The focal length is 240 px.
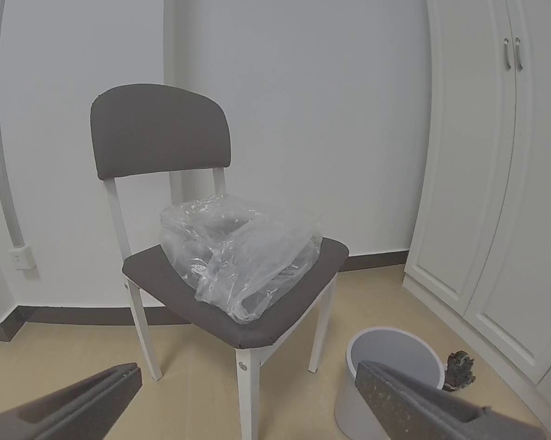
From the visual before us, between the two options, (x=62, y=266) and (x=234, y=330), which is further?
(x=62, y=266)

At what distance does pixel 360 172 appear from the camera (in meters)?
1.156

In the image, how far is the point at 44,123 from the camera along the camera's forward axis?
1.740 feet

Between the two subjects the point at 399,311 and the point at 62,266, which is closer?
the point at 62,266

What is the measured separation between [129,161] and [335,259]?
47.2 centimetres

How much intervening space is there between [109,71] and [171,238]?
611 millimetres

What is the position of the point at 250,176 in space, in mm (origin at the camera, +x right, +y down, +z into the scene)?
(-104, -191, 1031)

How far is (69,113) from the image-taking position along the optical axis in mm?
549

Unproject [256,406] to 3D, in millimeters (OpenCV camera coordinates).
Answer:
(-25, 321, 338)

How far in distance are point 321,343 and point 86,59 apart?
1.104 metres

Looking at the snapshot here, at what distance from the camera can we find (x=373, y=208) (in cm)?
123.5

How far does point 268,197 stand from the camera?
1.080m

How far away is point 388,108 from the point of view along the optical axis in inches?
43.01

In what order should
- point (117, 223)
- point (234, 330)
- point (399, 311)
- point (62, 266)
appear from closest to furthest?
point (234, 330) < point (117, 223) < point (62, 266) < point (399, 311)

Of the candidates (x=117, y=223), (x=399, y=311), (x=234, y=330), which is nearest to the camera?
(x=234, y=330)

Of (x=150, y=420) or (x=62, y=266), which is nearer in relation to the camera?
(x=150, y=420)

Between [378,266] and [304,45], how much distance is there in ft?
3.957

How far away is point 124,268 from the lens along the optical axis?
422 millimetres

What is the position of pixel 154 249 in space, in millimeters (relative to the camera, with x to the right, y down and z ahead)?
(-268, 63, 486)

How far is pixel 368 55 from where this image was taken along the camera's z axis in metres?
0.994

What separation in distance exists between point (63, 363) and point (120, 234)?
627 mm

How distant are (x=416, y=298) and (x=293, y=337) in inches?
27.04

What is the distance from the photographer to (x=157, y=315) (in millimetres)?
804
